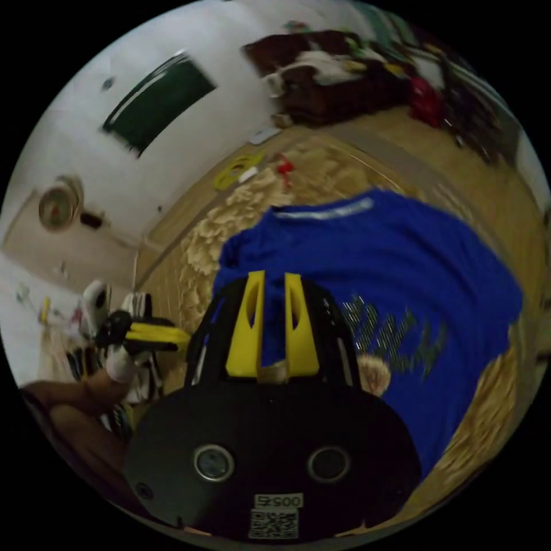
Guess how far pixel (224, 181) is from the lens.
[a] 0.428 meters
[b] 0.865 meters
Answer: [b]
Now find how far pixel (269, 217) is from pixel (257, 194).
[a] 0.032 meters
[b] 0.140 meters
[c] 0.015 meters
[d] 0.067 meters
Answer: [b]
Identify the one closer to the camera: pixel (376, 220) or pixel (257, 194).
[a] pixel (376, 220)
[b] pixel (257, 194)
Answer: [a]
Where along the depth axis is pixel (269, 217), counting from the camera?
[a] 0.324 meters
[b] 0.462 meters
Answer: [a]
Can you tell how far pixel (389, 269) is from the camera?
[a] 0.222 meters
[b] 0.439 meters
[c] 0.113 meters
Answer: [a]
Where along the depth axis is pixel (419, 257), counting from the camera?
[a] 0.086 meters
[b] 0.204 meters
[c] 0.133 meters
[d] 0.056 meters
Answer: [b]
